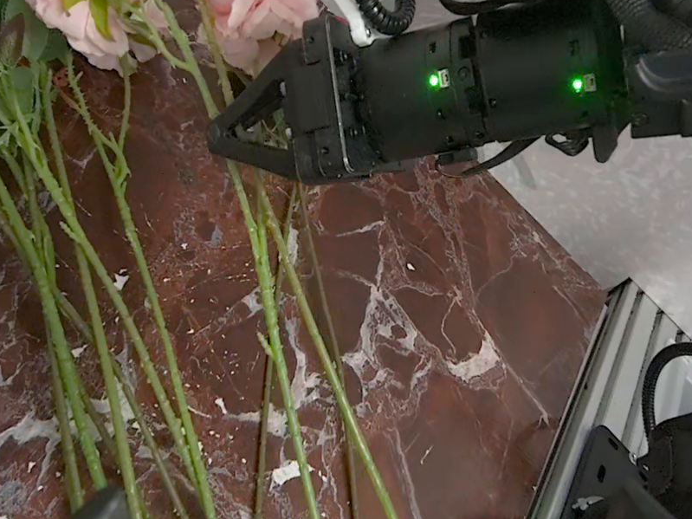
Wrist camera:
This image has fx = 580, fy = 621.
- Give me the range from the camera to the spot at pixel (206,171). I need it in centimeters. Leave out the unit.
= 46.7
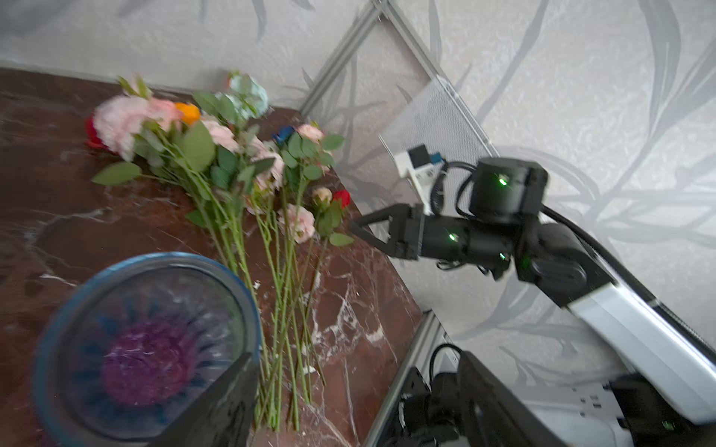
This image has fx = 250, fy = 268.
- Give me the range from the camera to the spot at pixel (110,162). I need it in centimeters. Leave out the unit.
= 36.0
